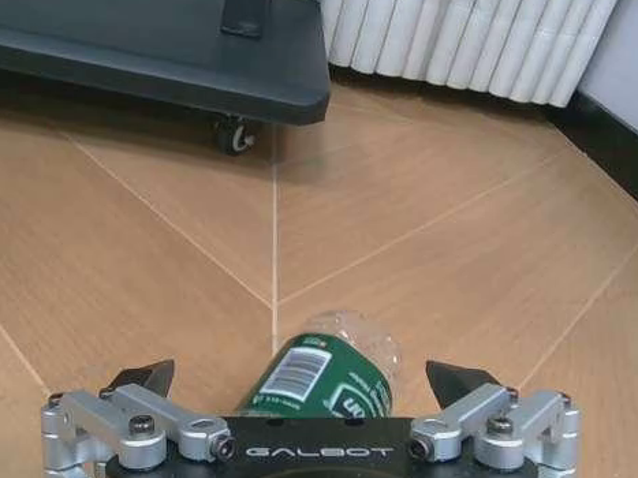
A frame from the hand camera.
What's the distance from my viewpoint to the green label at (x=323, y=362)?
about 23.1 cm

How far off is the castor at (x=239, y=134) from whoever took this picture?
about 48.7 cm

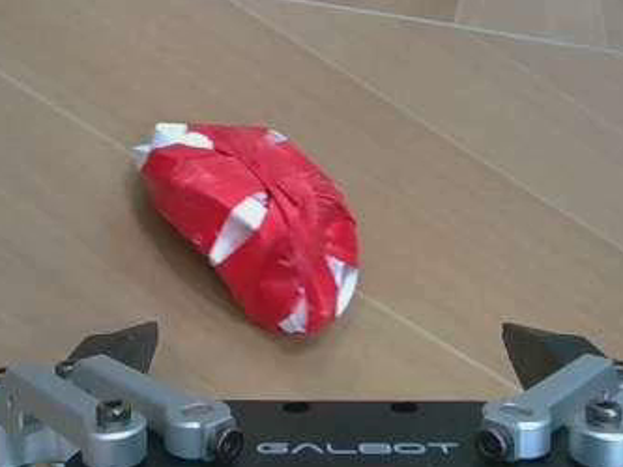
What's the distance from my viewpoint to the red wrapper at (x=251, y=219)?
about 23.1 cm

How far off is the surface at (x=212, y=213) from whoever took this picture?
about 23.2 cm

